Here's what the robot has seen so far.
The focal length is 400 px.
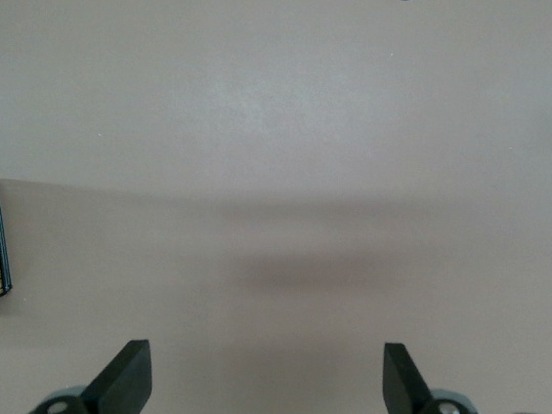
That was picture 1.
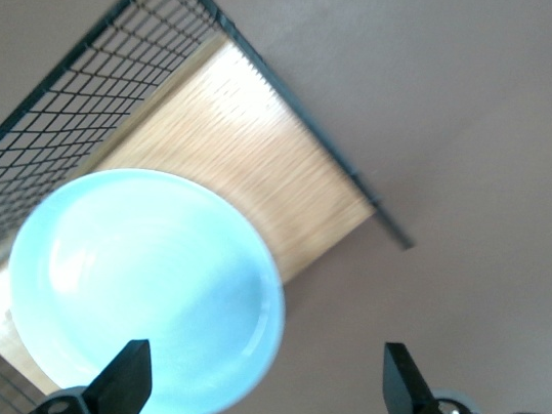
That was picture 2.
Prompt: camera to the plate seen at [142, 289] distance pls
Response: 0.277 m.

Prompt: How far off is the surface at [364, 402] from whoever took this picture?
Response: 0.471 m.

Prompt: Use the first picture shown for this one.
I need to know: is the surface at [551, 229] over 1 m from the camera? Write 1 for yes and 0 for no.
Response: 0

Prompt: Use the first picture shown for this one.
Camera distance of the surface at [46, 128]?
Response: 0.526 m.

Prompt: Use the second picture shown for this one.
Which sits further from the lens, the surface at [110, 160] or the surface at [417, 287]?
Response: The surface at [417, 287].

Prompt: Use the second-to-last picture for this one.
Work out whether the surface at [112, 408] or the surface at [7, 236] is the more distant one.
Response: The surface at [7, 236].

